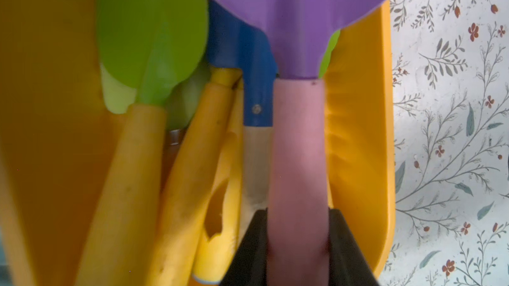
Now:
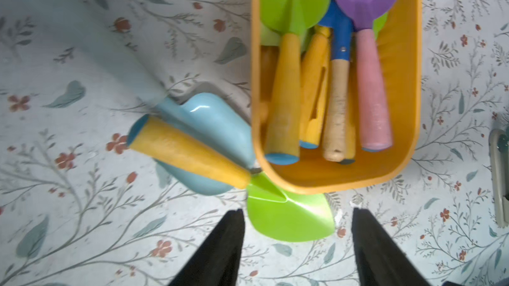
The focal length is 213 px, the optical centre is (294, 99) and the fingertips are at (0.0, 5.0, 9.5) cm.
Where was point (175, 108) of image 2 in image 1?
out of view
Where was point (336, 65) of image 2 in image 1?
[248, 138]
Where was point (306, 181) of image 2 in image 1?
out of view
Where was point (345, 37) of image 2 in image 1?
[262, 87]
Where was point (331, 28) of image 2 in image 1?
[237, 70]
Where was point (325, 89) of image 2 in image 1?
[238, 176]
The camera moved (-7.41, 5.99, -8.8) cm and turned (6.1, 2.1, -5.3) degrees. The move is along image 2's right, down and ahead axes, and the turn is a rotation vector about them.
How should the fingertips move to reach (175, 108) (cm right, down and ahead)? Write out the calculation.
Match in image 1: out of view, so can't triangulate
Depth by eye ≈ 18.1 cm
Right of the camera = (x - centre x) * depth / focal length = (175 - 294) * 18.1 / 213 = -10.1 cm
Down from the camera = (y - centre y) * depth / focal length = (108 - 99) * 18.1 / 213 = 0.8 cm
From the fingertips = (right, down, depth) - fingertips = (-10.1, 0.8, 18.1) - (0.0, 5.0, 9.5) = (-10.1, -4.2, 8.6) cm
Is that point where the fingertips would close? no
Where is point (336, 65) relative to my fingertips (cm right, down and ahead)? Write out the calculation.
Match in image 1: (248, 138)
Lens distortion: small
With the camera's turn undone = (248, 138) rotated by (-6.1, -2.1, 5.3) degrees = (234, 157)
Disparity in x = 234 - 336 = -102 px
Pixels from centre = 234 - 294 = -60 px
Depth = (focal length * move right - pixels from centre * move ahead) / disparity = (213 * (-7.41) - (-60) * (-8.8)) / (-102) = (-1578.33 - 528) / (-102) = -2106.33 / (-102) = 20.7 cm
Right of the camera ≈ 4.1 cm
Down from the camera ≈ -3.1 cm
From the fingertips = (right, down, depth) - fingertips = (4.1, -3.1, 20.7) - (0.0, 5.0, 9.5) = (4.1, -8.1, 11.2) cm
Is that point where the fingertips would close? no
